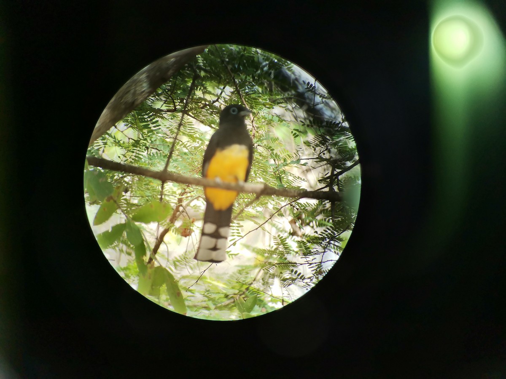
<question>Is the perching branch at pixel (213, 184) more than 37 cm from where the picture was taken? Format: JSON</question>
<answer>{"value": true}</answer>
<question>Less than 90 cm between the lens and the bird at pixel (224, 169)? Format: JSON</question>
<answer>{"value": true}</answer>
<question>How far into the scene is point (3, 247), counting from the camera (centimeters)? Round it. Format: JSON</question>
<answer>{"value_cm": 63}</answer>
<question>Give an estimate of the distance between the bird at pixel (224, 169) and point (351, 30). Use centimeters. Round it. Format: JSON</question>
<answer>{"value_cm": 32}</answer>
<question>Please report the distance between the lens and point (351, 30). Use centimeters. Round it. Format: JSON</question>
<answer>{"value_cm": 62}</answer>
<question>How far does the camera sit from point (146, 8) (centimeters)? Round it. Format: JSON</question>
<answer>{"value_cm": 61}</answer>
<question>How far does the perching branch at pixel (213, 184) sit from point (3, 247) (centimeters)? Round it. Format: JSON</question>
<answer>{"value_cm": 39}</answer>
